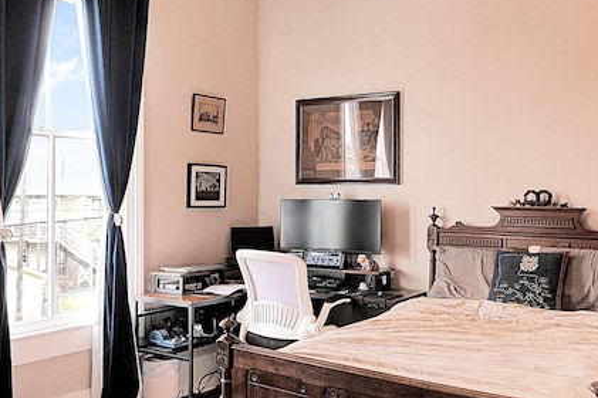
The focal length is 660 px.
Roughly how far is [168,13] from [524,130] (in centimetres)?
247

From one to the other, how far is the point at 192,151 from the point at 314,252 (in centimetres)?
114

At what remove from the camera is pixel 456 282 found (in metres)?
4.13

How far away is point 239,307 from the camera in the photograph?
4.67 m

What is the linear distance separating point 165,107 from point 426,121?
1.78 metres

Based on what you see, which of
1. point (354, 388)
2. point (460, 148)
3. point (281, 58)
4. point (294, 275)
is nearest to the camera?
point (354, 388)

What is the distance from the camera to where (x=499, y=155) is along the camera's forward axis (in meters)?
4.27

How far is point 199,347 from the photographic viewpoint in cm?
453

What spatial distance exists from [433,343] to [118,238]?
6.78 feet

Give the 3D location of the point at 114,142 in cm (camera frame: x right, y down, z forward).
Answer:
(-113, -34, 407)

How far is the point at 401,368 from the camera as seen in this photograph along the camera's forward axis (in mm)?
2463

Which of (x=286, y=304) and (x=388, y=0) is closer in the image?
(x=286, y=304)

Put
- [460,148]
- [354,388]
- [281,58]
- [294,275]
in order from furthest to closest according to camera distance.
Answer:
[281,58]
[460,148]
[294,275]
[354,388]

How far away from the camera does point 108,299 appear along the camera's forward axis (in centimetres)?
398

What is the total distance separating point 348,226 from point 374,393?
2420 millimetres

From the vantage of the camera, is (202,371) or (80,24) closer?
(80,24)

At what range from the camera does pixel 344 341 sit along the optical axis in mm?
2972

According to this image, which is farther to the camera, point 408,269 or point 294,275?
point 408,269

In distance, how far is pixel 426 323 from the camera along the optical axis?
345 centimetres

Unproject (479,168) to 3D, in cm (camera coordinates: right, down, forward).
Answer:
(119, -20, 434)

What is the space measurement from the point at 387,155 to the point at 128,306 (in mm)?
2046

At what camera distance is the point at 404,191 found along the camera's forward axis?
15.2 feet

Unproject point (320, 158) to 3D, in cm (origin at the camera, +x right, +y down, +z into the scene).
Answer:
(16, -31, 505)
